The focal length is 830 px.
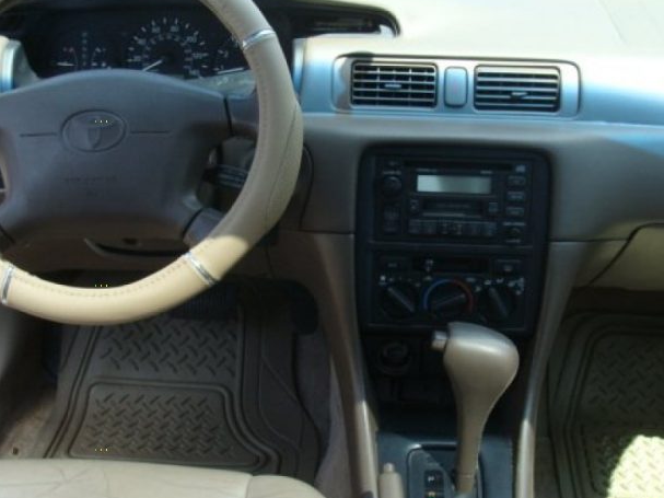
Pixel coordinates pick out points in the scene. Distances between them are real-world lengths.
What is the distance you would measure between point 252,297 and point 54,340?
0.56m

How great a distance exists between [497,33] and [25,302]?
3.10ft

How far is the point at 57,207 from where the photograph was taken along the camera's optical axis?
4.23 feet

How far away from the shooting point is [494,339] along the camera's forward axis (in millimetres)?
1473

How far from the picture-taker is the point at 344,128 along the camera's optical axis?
151 centimetres

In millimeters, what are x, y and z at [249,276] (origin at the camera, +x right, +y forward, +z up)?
(-199, 2024, -66)

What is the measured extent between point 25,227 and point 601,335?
1.60 meters

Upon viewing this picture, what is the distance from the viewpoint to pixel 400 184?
155 centimetres

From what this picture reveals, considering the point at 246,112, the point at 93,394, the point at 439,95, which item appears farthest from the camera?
the point at 93,394

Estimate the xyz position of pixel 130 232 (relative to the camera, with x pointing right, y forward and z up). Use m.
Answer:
(-0.33, 1.35, 0.03)

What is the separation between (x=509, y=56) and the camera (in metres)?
1.50

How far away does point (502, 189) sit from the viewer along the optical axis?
155 cm

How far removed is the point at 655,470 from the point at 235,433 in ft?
3.44

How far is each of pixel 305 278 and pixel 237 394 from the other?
597 mm

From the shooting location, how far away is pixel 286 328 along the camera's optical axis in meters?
2.30

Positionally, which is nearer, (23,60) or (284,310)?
(23,60)

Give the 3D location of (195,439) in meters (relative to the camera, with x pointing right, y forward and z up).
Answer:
(-0.35, 2.14, -0.49)

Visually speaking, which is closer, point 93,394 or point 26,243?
point 26,243

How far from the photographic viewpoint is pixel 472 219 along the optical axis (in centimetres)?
157

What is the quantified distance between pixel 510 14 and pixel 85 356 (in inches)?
56.8

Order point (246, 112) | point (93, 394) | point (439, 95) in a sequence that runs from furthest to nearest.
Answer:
point (93, 394) → point (439, 95) → point (246, 112)

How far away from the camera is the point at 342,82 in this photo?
1.51 metres
